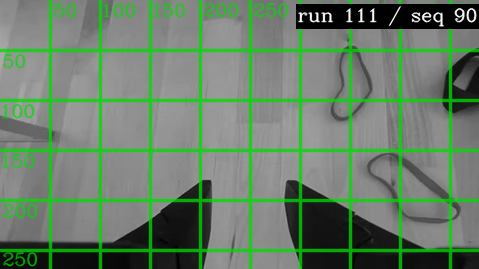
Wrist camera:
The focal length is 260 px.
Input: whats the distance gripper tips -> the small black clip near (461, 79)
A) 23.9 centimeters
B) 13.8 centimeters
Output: A) 23.9 centimeters
